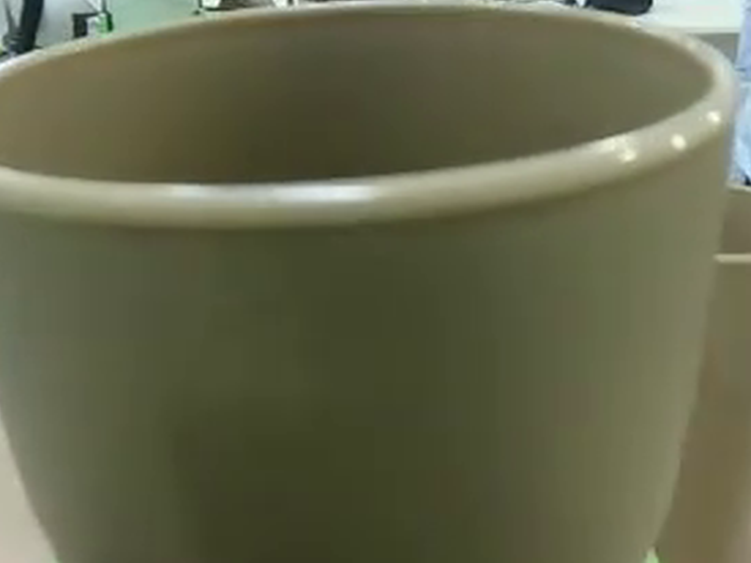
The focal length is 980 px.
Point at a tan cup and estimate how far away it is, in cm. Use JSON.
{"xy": [350, 528], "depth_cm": 6.9}
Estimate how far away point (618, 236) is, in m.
0.06
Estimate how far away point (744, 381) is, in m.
0.32
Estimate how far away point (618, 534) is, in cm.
7.8
